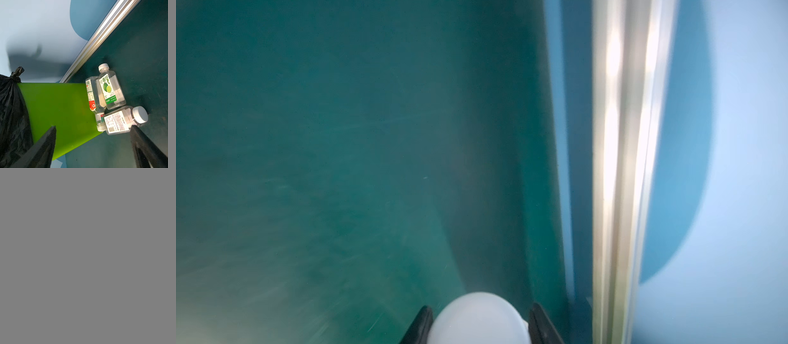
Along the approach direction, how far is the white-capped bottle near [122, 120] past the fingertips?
137 mm
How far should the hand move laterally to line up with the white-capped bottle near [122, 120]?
99 mm right
